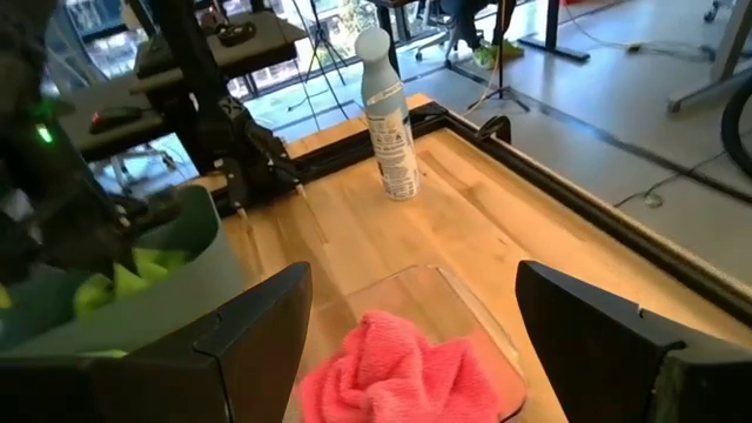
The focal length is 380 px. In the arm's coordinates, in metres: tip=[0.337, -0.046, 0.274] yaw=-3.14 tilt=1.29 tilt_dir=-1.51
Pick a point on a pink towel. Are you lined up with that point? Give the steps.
Pink towel: at (393, 380)
Where the gripper would land if it went straight down: below the image
Error right in the image ≈ -0.043 m
Error up in the image ≈ 0.074 m
Image right, in the arm's axes = (cos(yaw), sin(yaw)) = (cos(-3.14), sin(-3.14)) = (-1.000, -0.002)
Image up, in the arm's axes = (-sin(yaw), cos(yaw)) = (0.002, -1.000)
Move = error right * image right + error up * image up = -0.043 * (-1.000, -0.002) + 0.074 * (0.002, -1.000) = (0.043, -0.074) m
New position = tip + move = (0.337, -0.046) + (0.043, -0.074) = (0.380, -0.120) m
Distance to move = sqrt(0.043^2 + (-0.074)^2) = 0.086 m
Lined up (within 0.02 m)? 0.086 >= 0.02, so no
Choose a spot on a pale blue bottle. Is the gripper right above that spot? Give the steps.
Pale blue bottle: at (382, 92)
Where the gripper would land if it went straight down: below the image
Error right in the image ≈ -0.032 m
Error up in the image ≈ 0.413 m
Image right, in the arm's axes = (cos(yaw), sin(yaw)) = (cos(-3.14), sin(-3.14)) = (-1.000, -0.002)
Image up, in the arm's axes = (-sin(yaw), cos(yaw)) = (0.002, -1.000)
Move = error right * image right + error up * image up = -0.032 * (-1.000, -0.002) + 0.413 * (0.002, -1.000) = (0.033, -0.413) m
New position = tip + move = (0.337, -0.046) + (0.033, -0.413) = (0.370, -0.459) m
Distance to move = sqrt(0.033^2 + (-0.413)^2) = 0.414 m
Lined up (within 0.02 m)? 0.414 >= 0.02, so no
